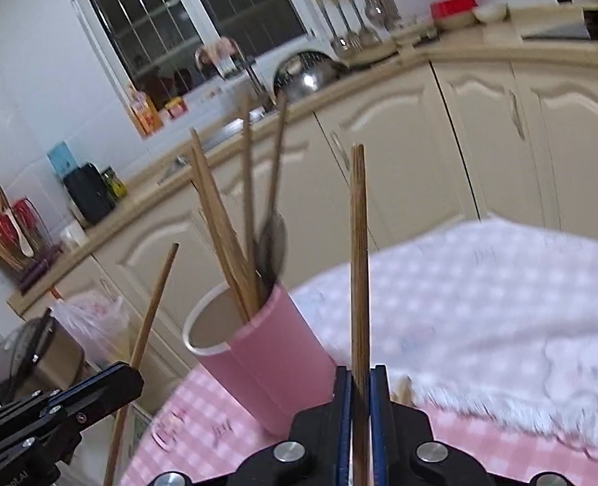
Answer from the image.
Q: Say which is nearer to the lens: the spot at x=92, y=53 or the spot at x=482, y=304.
A: The spot at x=482, y=304.
Q: How much more distant from the viewpoint is the spot at x=143, y=396 than the spot at x=509, y=272?
A: About 1.115 m.
Q: Distance of the spot at x=532, y=25 from the lens?
A: About 0.926 m.
Q: what depth is the spot at x=335, y=85 at
A: About 1.174 m.
Q: How much is the distance from the spot at x=532, y=25 to the spot at x=482, y=304?
A: About 1.154 m.
Q: Along the viewing direction, how far away is the spot at x=265, y=61?
A: About 1.623 m.
Q: How far is the spot at x=92, y=53 located from the spot at x=509, y=272?
A: About 1.803 m.
